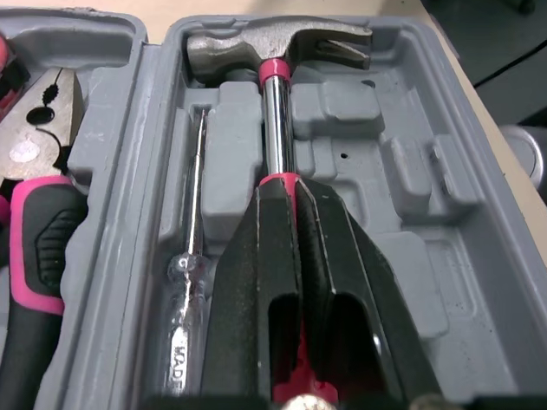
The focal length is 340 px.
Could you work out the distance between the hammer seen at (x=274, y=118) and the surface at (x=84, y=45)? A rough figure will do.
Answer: Measured point to point, the hammer seen at (x=274, y=118) and the surface at (x=84, y=45) are 0.10 m apart.
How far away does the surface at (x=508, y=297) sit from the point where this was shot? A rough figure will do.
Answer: From the lens, the surface at (x=508, y=297) is about 0.10 m away.
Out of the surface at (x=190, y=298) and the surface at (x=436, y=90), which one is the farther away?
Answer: Seen from the camera, of the surface at (x=190, y=298) and the surface at (x=436, y=90) the further one is the surface at (x=436, y=90).
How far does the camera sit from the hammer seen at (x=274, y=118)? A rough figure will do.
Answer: The range from the camera to the hammer seen at (x=274, y=118) is 0.12 m.
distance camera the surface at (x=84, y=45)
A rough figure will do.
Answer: Measured from the camera, the surface at (x=84, y=45) is 0.15 m away.
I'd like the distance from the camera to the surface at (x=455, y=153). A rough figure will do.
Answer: The image puts the surface at (x=455, y=153) at a depth of 0.12 m.
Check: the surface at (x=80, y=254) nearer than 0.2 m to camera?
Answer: Yes
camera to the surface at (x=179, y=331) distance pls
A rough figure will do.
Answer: The z-distance from the camera to the surface at (x=179, y=331) is 0.09 m.
